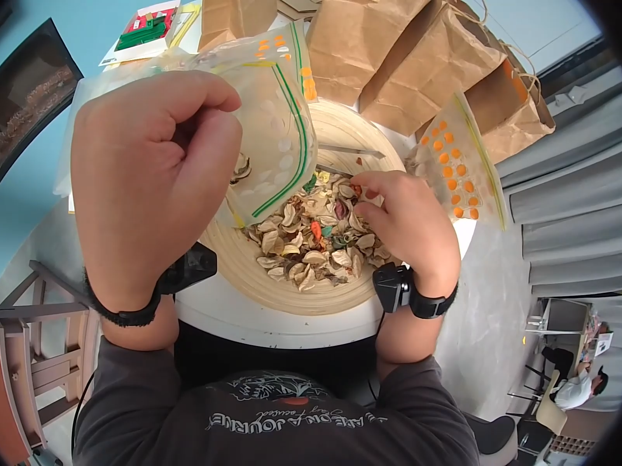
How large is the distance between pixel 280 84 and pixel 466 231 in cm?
44.9

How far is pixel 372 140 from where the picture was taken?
1.091ft

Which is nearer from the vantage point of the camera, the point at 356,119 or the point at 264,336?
the point at 264,336

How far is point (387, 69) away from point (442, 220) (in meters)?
0.24

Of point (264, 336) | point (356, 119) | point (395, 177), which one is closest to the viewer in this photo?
point (395, 177)

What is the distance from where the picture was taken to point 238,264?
0.26 meters

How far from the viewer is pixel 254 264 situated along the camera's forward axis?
268 mm

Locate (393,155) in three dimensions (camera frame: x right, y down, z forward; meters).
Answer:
(0.125, -0.115, 0.332)

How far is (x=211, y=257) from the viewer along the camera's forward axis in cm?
16.5

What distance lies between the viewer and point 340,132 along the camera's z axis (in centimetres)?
33.0

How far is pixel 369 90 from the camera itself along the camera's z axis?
34.2cm

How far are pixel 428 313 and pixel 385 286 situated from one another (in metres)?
0.06

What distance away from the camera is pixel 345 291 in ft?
0.95

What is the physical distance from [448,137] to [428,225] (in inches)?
6.00

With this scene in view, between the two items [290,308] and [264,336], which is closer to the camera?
[290,308]

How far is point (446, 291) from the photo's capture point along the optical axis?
21.2 centimetres

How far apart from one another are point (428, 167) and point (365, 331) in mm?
259

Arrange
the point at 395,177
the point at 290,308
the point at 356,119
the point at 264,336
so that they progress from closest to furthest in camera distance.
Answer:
the point at 395,177 → the point at 290,308 → the point at 264,336 → the point at 356,119

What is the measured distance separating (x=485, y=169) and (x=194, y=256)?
0.31 meters

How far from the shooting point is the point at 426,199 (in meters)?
0.21

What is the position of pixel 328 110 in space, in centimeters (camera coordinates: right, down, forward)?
(2.8, -18.1, 32.0)

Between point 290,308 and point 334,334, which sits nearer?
point 290,308

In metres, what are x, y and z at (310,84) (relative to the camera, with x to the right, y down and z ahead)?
(0.002, -0.175, 0.244)
